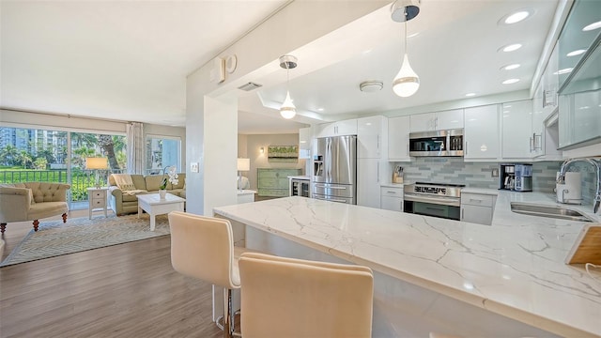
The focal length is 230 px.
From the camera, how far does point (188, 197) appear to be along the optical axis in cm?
290

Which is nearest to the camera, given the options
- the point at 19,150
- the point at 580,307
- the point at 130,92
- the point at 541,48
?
the point at 580,307

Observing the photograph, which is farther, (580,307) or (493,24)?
(493,24)

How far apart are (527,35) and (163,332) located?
3445 millimetres

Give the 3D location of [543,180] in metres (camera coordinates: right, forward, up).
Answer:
(3.14, 3.02, -0.15)

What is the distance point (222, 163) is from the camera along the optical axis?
2.71m

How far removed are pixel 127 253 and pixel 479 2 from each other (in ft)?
13.8

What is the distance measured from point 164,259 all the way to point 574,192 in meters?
4.34

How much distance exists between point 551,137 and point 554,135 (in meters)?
0.02

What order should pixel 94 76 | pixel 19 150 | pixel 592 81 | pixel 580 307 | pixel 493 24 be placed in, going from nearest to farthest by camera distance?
pixel 580 307
pixel 592 81
pixel 493 24
pixel 94 76
pixel 19 150

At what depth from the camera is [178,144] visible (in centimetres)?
759

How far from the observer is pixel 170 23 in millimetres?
1814

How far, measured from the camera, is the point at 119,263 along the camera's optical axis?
9.21ft

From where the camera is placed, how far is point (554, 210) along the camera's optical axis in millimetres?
2053

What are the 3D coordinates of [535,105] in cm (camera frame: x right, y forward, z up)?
(259, 257, 70)

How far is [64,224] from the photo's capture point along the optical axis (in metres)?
4.36

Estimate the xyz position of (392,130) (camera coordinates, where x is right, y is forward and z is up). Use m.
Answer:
(1.59, 4.06, 0.66)

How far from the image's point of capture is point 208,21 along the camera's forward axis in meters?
1.78

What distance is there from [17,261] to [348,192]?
14.9 ft

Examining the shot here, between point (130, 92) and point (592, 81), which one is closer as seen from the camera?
point (592, 81)

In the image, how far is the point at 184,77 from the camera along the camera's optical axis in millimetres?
3004

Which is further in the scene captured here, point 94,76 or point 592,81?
point 94,76

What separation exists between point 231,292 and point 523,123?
385cm
